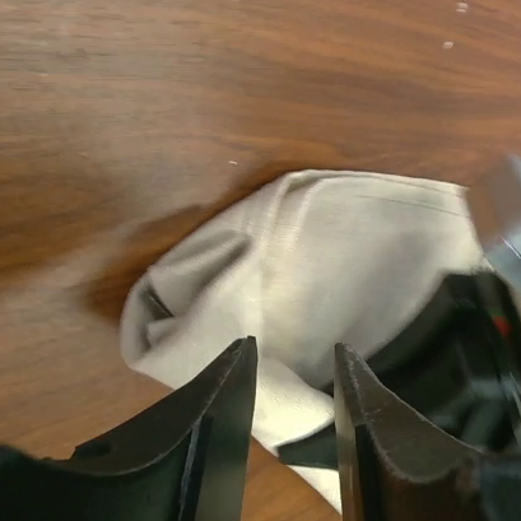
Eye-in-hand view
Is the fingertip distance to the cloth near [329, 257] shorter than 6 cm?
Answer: no
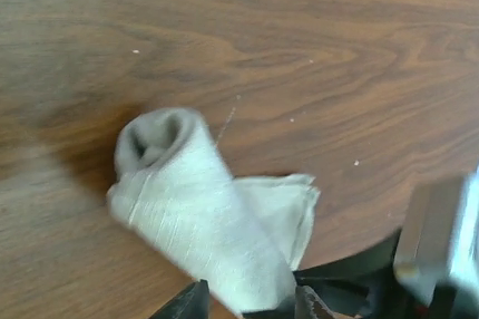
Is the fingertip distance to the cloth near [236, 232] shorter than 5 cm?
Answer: no
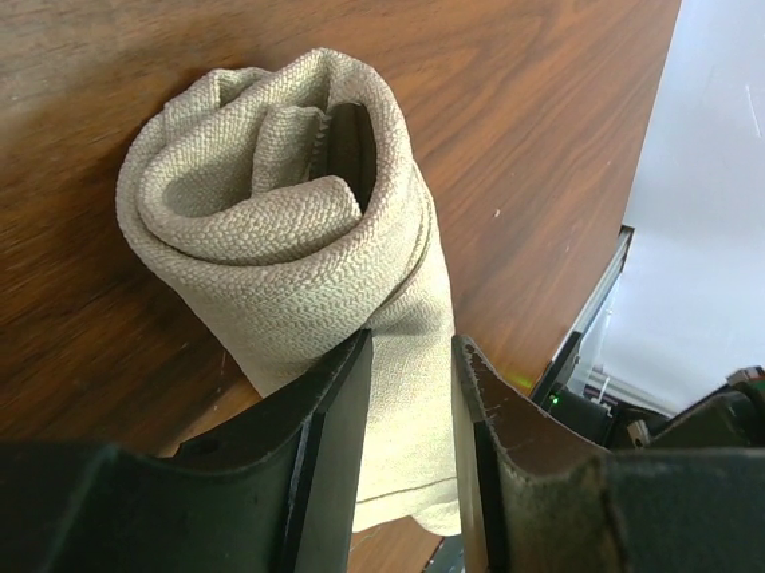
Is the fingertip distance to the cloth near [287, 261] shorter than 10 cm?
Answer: yes
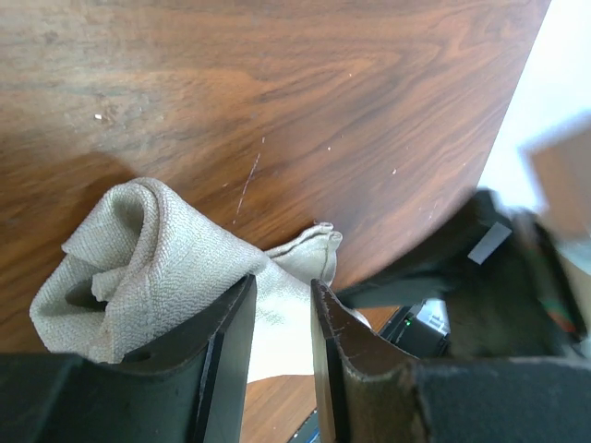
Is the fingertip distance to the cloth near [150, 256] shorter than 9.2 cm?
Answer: yes
